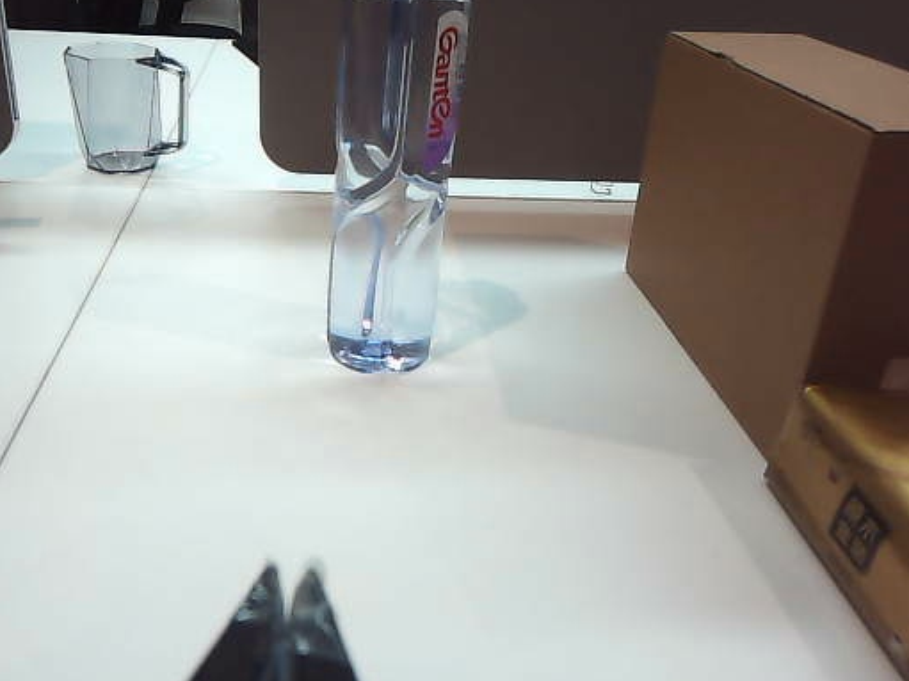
Prompt: In gripper-forward terms, how far away is the bottle at (394, 150) from the tips? (Unit: centimetres) Digits only.
Response: 32.1

Prompt: In gripper-forward terms, how far away is the pack at (858, 472) from the tips? (Unit: centimetres) Digits only.
Response: 18.3

Prompt: How much do the fingers need to go left or right to get in line with the bottle at (394, 150)? (Unit: centimetres) Digits only. Positive means right.
Response: 1.9

Prompt: Sideways move to line up with the pack at (858, 472), please. (Unit: centimetres) Digits only. Use signs: + is right.
Response: 20.4

